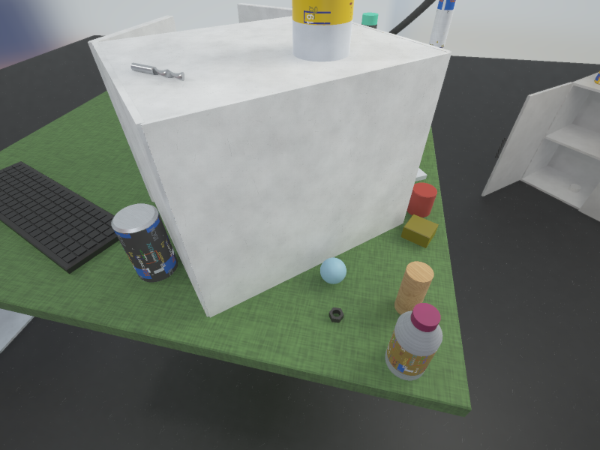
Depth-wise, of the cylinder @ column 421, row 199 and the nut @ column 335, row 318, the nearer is the nut.
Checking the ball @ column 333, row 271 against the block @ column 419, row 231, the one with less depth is the ball.
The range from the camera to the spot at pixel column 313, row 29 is 38.8 cm.
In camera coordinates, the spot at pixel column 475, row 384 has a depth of 123.7 cm.
